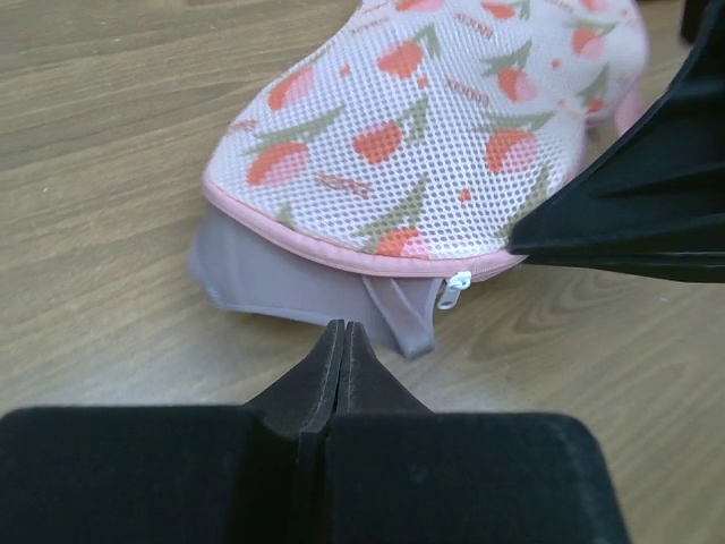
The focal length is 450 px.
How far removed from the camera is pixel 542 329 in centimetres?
27.3

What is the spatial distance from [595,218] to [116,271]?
222 millimetres

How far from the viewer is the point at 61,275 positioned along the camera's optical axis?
0.712ft

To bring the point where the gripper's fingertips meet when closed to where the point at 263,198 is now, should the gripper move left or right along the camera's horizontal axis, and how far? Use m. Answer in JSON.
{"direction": "left", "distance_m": 0.036}

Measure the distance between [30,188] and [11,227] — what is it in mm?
22

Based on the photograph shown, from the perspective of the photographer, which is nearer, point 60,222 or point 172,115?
point 60,222

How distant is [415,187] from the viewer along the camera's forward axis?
0.567 feet

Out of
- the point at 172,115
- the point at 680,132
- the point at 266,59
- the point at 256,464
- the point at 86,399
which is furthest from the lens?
the point at 266,59

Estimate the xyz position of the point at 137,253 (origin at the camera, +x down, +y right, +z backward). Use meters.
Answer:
(-0.013, -0.118, -0.229)

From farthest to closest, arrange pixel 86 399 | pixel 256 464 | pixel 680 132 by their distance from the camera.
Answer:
pixel 86 399 → pixel 680 132 → pixel 256 464

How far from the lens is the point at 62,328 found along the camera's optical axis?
0.693 ft

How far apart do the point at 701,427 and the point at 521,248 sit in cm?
21.8

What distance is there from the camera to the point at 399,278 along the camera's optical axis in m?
0.175

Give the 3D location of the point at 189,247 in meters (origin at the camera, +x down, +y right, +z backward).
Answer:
(-0.016, -0.094, -0.236)

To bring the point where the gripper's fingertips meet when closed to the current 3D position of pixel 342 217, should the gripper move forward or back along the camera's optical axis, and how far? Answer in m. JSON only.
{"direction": "forward", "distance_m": 0.026}

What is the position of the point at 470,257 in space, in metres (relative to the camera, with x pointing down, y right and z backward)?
(-0.008, 0.040, -0.170)

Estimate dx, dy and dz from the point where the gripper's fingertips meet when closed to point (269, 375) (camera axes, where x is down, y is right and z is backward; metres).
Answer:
(0.032, -0.043, -0.078)

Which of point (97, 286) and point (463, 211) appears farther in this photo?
point (97, 286)

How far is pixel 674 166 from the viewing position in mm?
159

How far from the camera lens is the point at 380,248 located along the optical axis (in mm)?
170

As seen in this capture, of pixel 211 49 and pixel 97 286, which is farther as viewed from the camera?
pixel 211 49

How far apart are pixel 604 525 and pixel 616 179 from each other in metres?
0.168

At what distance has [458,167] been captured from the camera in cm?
17.3

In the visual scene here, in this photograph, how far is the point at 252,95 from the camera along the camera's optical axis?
269mm

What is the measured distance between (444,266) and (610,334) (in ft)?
0.581

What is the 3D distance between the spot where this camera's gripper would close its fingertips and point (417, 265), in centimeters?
4.0
